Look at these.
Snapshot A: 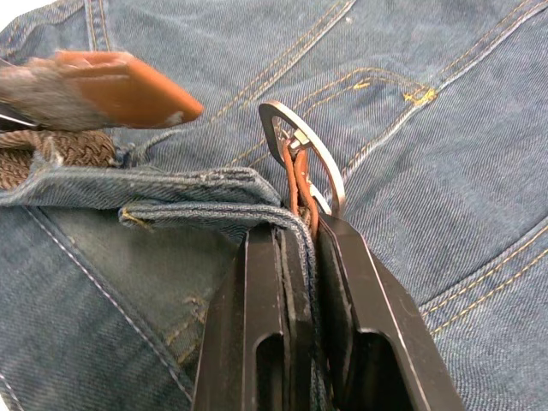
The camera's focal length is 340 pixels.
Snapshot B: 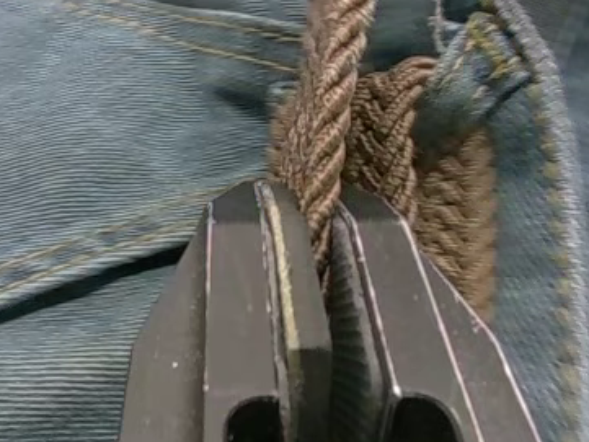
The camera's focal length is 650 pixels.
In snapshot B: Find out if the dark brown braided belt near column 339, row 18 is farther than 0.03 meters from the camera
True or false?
True.
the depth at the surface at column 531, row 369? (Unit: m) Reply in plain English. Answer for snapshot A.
Seen from the camera, the surface at column 531, row 369 lies at a depth of 0.100 meters.
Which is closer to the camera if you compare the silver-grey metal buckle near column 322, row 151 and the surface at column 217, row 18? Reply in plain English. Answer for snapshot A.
When the silver-grey metal buckle near column 322, row 151 and the surface at column 217, row 18 are compared by distance to the camera, the closer is the silver-grey metal buckle near column 322, row 151.
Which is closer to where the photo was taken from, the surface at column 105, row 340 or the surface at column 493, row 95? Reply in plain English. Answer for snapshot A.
Of the surface at column 105, row 340 and the surface at column 493, row 95, the shallower in depth is the surface at column 105, row 340.
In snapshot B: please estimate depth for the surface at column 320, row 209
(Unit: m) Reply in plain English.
The surface at column 320, row 209 appears at a camera distance of 0.077 meters.
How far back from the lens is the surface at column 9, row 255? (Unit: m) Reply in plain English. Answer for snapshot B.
Measured from the camera, the surface at column 9, row 255 is 0.121 meters away.
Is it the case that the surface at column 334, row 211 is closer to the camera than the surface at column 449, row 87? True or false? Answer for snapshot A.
True.
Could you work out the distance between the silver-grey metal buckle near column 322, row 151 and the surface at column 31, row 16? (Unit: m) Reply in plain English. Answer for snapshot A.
Between the silver-grey metal buckle near column 322, row 151 and the surface at column 31, row 16, the distance is 0.215 meters.
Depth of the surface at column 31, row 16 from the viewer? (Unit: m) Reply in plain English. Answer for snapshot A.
The estimated depth of the surface at column 31, row 16 from the camera is 0.200 meters.
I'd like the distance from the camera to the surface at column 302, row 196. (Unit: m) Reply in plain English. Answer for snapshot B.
The surface at column 302, row 196 sits 0.079 meters from the camera.
